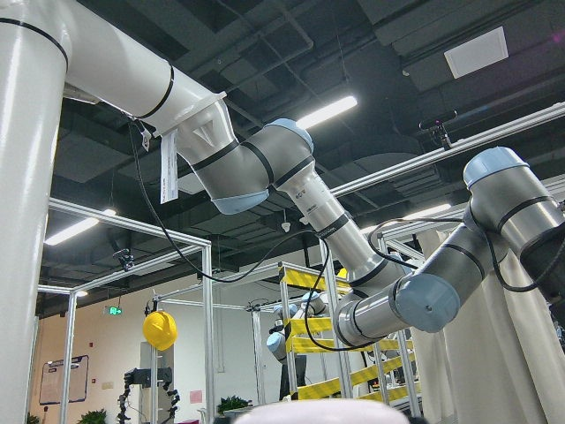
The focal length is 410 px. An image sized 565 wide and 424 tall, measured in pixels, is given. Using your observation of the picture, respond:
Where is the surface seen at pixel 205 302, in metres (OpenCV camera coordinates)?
(-0.361, 0.424, 1.883)

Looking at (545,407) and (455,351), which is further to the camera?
(455,351)

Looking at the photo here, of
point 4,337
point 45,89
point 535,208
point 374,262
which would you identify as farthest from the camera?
point 374,262

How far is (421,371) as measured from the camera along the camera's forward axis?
2.048 metres

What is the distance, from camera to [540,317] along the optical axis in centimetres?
158.0

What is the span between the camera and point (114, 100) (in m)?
0.702

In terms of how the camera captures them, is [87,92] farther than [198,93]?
No

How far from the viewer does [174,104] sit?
0.751 meters

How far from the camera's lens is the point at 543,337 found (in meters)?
1.535

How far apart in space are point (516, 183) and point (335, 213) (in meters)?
0.443

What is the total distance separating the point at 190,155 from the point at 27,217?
1.251ft

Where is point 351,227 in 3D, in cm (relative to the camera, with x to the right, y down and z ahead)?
(15.4, 3.8, 91.9)

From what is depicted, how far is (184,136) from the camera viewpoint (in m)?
0.786

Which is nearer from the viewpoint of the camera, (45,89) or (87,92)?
(45,89)

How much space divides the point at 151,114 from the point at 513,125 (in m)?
1.068

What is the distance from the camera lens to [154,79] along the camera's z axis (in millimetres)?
714

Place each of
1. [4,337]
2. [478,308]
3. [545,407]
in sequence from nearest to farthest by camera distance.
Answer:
[4,337]
[545,407]
[478,308]

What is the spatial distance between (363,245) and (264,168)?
0.278m

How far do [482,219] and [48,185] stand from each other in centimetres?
56.9

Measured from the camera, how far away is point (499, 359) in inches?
63.74

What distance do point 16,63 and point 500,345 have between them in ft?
5.821

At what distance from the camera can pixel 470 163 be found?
1.867 ft

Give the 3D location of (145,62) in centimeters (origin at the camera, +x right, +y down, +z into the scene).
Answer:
(-23.8, -25.5, 70.2)
